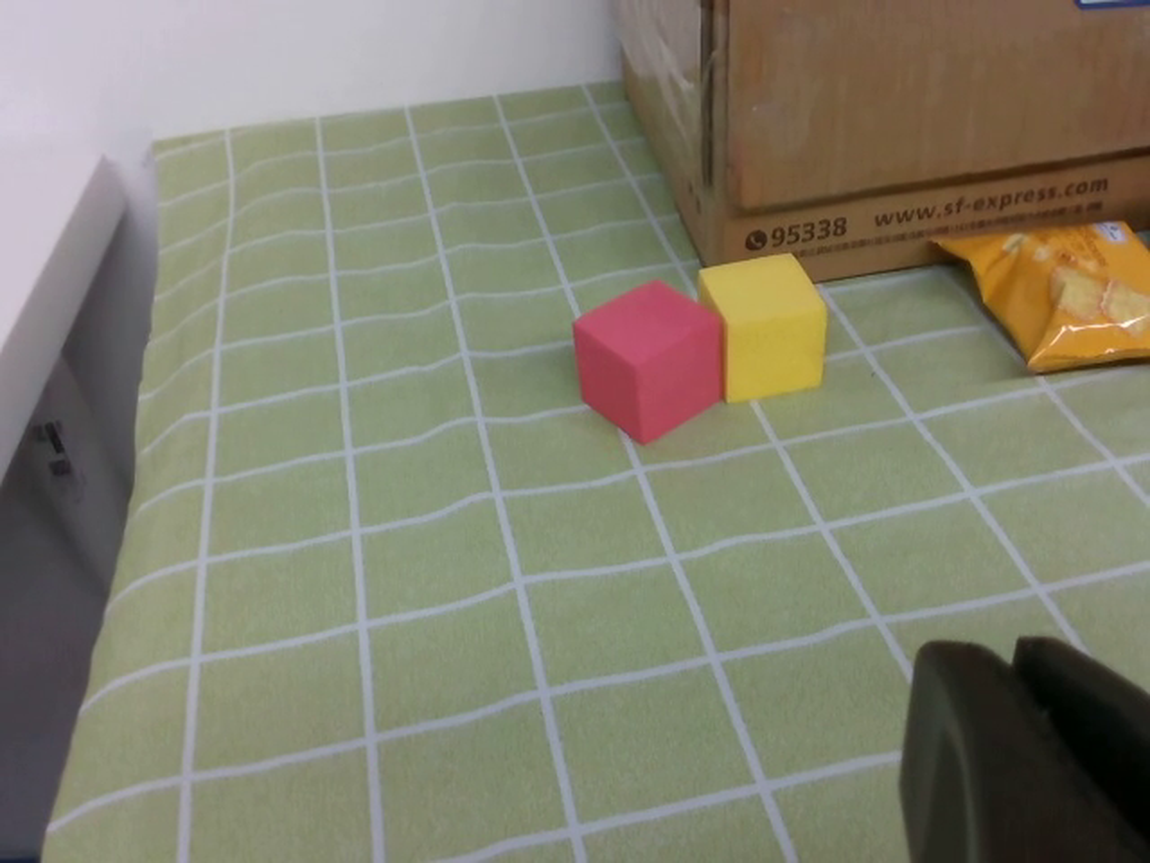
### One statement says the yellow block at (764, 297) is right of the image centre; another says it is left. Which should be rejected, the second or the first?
the second

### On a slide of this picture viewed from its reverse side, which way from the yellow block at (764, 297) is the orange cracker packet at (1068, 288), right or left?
left

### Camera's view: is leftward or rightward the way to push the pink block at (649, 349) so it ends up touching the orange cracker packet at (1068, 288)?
rightward

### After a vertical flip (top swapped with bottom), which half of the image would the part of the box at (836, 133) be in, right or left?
right

